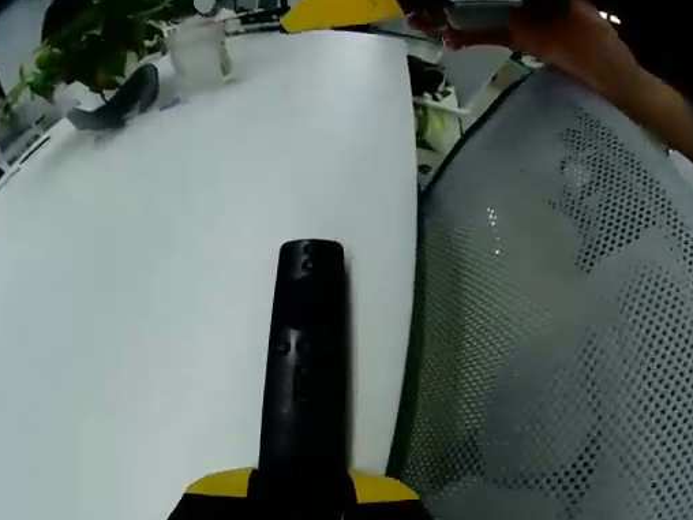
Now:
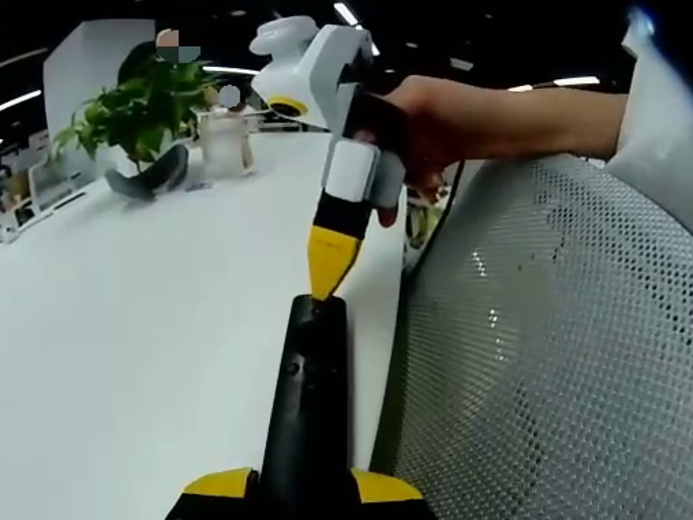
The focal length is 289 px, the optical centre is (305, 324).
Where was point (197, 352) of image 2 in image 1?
[199, 307]
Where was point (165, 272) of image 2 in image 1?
[149, 211]
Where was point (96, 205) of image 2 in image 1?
[63, 148]
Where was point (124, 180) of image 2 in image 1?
[90, 115]
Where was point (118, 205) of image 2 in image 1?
[87, 142]
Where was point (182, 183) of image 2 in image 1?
[155, 102]
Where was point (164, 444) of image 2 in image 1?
[184, 419]
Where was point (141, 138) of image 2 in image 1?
[101, 68]
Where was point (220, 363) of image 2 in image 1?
[226, 318]
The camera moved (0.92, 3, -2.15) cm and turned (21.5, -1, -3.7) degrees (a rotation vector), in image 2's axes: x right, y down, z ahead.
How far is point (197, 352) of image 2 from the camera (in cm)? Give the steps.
Same point in image 1: (199, 307)
Lens distortion: small
With the camera's turn undone = (199, 307) rotated by (-21.5, 1, 3.7) degrees = (198, 411)
Parallax in y = 411 - 352 = 59 px
Pixels from centre = 411 - 324 = 87 px
Depth = (focal length * move down - pixels from centre * move ahead) / parallax = (289 * 3 - 87 * (-2.15)) / 59 = (867 - (-187.05)) / 59 = 1054.05 / 59 = 17.9 cm
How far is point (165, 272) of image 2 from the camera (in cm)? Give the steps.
Same point in image 1: (149, 211)
Lens distortion: too large to triangulate
Depth by eye: about 26.2 cm
